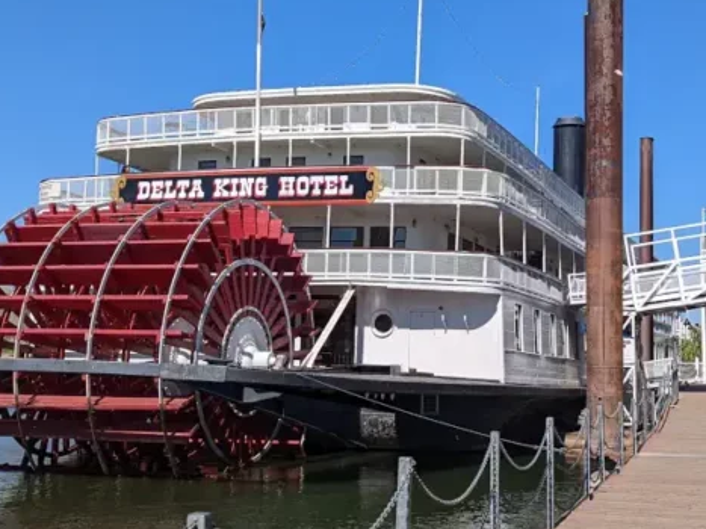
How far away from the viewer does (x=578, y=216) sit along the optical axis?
1026 inches

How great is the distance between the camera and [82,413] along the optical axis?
15.1 metres

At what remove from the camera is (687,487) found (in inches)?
359

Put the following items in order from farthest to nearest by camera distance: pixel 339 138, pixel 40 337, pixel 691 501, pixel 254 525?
pixel 339 138 > pixel 40 337 > pixel 254 525 > pixel 691 501

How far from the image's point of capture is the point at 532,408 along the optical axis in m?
18.0

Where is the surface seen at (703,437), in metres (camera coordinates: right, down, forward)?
(4.48, 2.21, 13.90)

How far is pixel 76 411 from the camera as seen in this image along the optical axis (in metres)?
15.1

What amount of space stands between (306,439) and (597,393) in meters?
5.73

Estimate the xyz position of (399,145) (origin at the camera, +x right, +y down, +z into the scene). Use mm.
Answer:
(814, -2044, 19054)

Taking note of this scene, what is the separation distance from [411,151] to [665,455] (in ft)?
29.2

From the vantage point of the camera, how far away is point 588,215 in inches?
519

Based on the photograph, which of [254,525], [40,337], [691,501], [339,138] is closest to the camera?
[691,501]

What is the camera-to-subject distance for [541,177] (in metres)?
22.4

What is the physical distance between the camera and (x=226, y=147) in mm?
19719

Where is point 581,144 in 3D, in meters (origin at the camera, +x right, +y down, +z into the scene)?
(5.91, -3.11, 28.34)

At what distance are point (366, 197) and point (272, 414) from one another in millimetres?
3888

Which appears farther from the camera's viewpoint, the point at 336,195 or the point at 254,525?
the point at 336,195

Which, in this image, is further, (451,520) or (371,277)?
(371,277)

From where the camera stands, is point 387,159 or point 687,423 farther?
point 387,159

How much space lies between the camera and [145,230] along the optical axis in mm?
15917

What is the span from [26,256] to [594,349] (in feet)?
27.4

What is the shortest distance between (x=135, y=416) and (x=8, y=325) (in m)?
3.16

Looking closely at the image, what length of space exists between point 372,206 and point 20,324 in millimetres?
6011
